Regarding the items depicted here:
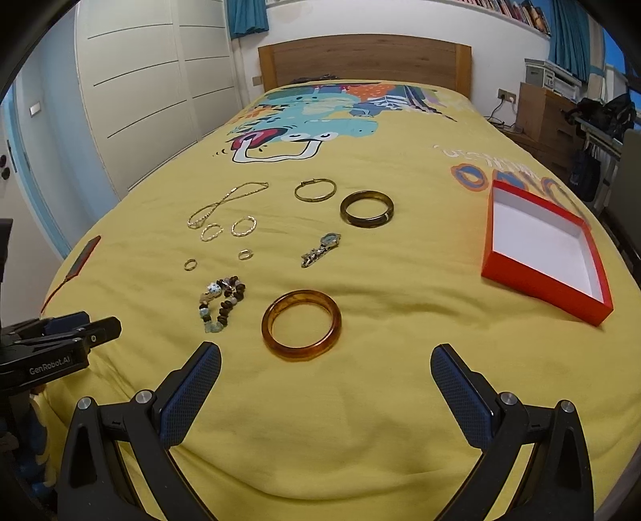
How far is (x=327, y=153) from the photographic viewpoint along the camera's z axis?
1.600ft

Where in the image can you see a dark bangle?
(367, 209)

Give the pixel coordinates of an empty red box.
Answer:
[547,277]

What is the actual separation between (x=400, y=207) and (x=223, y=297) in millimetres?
262

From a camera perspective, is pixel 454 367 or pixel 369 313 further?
pixel 369 313

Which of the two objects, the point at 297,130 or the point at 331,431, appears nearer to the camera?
the point at 331,431

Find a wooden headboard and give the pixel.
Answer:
(363, 60)

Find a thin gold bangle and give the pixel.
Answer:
[315,189]

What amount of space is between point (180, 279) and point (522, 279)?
16.43 inches

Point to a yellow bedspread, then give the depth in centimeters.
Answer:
(361, 401), 16.8 centimeters

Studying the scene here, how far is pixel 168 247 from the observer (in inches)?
13.43

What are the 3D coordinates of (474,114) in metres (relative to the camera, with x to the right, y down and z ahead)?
(0.778, -0.830, 0.920)

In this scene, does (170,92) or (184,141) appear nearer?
(170,92)

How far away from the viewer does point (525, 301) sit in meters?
0.21

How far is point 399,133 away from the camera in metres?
0.59

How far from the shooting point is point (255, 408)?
0.17m

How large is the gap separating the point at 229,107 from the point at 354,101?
1.11 m

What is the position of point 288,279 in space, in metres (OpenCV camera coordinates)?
(-0.041, 0.006, 0.270)

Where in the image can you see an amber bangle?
(301, 325)

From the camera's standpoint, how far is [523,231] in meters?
0.28

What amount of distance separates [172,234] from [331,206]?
0.28 meters

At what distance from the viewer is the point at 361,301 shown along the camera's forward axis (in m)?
0.24

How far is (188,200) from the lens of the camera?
17.42 inches
